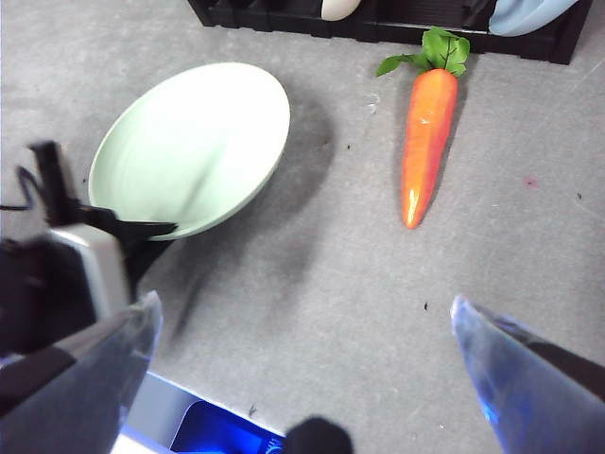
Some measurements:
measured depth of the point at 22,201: 49cm
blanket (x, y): not in view
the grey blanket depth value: not found
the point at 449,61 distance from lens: 38cm
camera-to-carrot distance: 35cm
